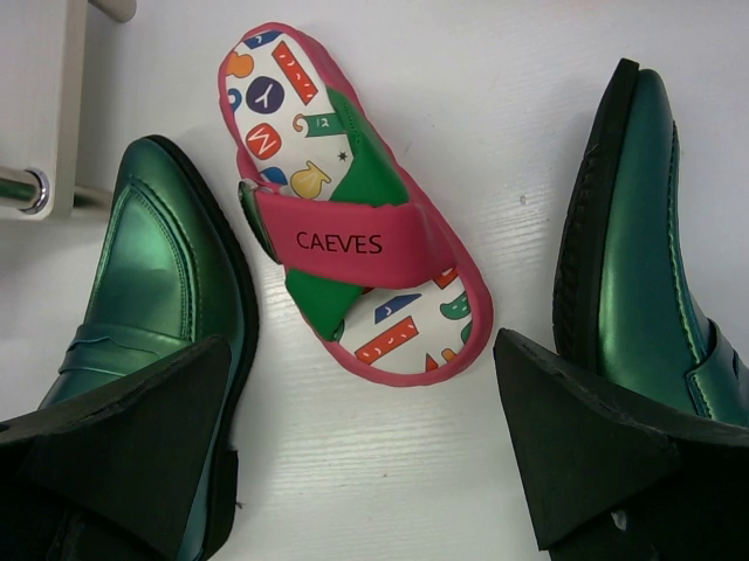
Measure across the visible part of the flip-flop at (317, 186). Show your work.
Actual size: about 24.6 cm
Opposite edges: (227, 58), (450, 377)
Size in pixels = sqrt((450 - 227)^2 + (377 - 58)^2) = 389 px
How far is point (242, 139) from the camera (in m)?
0.30
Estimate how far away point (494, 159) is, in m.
0.30
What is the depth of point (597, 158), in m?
0.21
